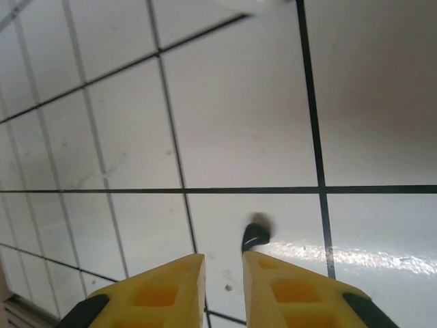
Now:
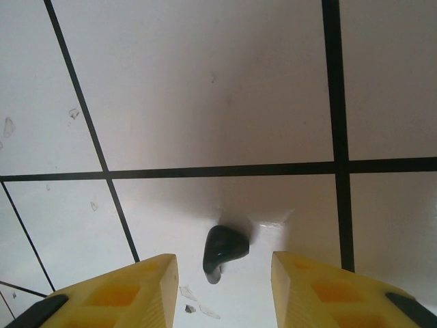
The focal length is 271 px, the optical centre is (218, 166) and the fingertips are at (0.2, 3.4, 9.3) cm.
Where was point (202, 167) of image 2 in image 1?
[244, 187]
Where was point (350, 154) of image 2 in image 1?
[326, 182]
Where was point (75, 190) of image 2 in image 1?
[160, 200]
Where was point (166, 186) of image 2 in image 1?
[221, 198]
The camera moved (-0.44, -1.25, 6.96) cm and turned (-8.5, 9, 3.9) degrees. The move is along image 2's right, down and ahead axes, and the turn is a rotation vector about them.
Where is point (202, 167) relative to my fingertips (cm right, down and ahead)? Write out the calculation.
Match in image 1: (244, 187)
Lens distortion: small
With the camera's turn undone = (244, 187) rotated by (8.5, -9, -3.9) degrees = (201, 146)
Parallax in y = 146 - 167 = -21 px
Pixels from centre = 146 - 166 = -20 px
Depth = (focal length × move down - pixels from centre × move ahead) / parallax = (271 × (-1.25) - (-20) × 6.96) / (-21) = (-338.75 - (-139.2)) / (-21) = -199.55 / (-21) = 9.5 cm
Right of the camera = (x - centre x) × depth / focal length = (202 - 218) × 9.5 / 271 = -0.6 cm
Down from the camera = (y - centre y) × depth / focal length = (167 - 166) × 9.5 / 271 = 0.0 cm
Offset = (right, down, depth) - fingertips = (-0.6, 0.0, 9.5) - (0.2, 3.4, 9.3) = (-0.8, -3.4, 0.2) cm
Between the fingers? no
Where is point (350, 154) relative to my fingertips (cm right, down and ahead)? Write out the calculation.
Match in image 1: (326, 182)
Lens distortion: small
With the camera's turn undone = (326, 182) rotated by (8.5, -9, -3.9) degrees = (279, 136)
Parallax in x = 279 - 350 = -71 px
Pixels from centre = 279 - 218 = 61 px
Depth = (focal length × move right - pixels from centre × move ahead) / parallax = (271 × (-0.44) - 61 × 6.96) / (-71) = (-119.24 - 424.56) / (-71) = -543.8 / (-71) = 7.7 cm
Right of the camera = (x - centre x) × depth / focal length = (350 - 218) × 7.7 / 271 = 3.8 cm
Down from the camera = (y - centre y) × depth / focal length = (154 - 166) × 7.7 / 271 = -0.3 cm
Offset = (right, down, depth) - fingertips = (3.8, -0.3, 7.7) - (0.2, 3.4, 9.3) = (3.6, -3.7, -1.6) cm
Between the fingers? no
